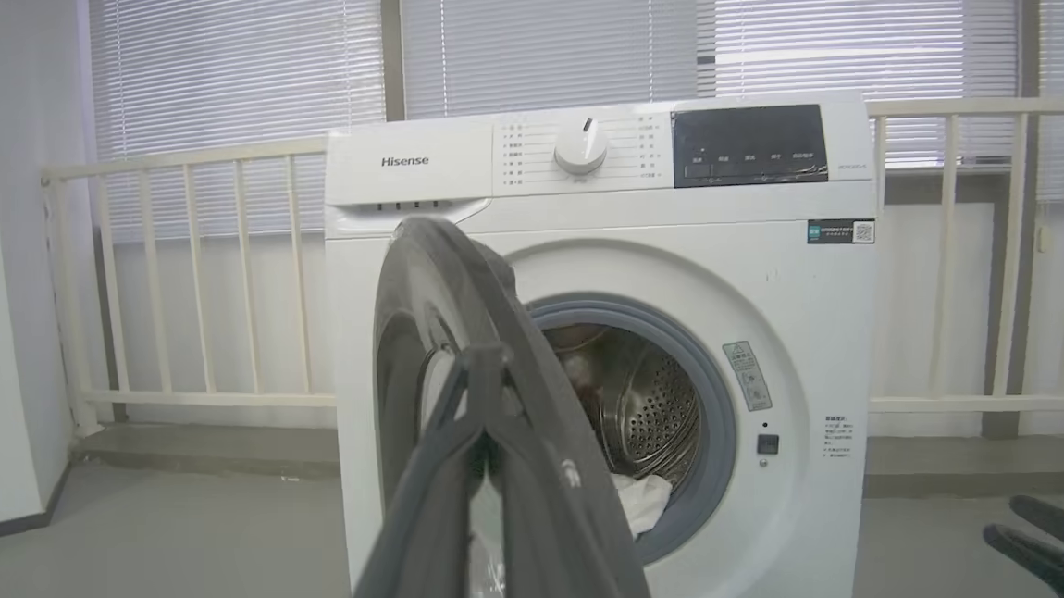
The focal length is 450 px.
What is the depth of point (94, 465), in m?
1.624
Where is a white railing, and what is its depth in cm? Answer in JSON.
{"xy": [949, 109], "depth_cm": 120.4}
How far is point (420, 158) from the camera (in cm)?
52.8
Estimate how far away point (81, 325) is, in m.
1.626
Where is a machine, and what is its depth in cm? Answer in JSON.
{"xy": [674, 216], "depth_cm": 48.2}
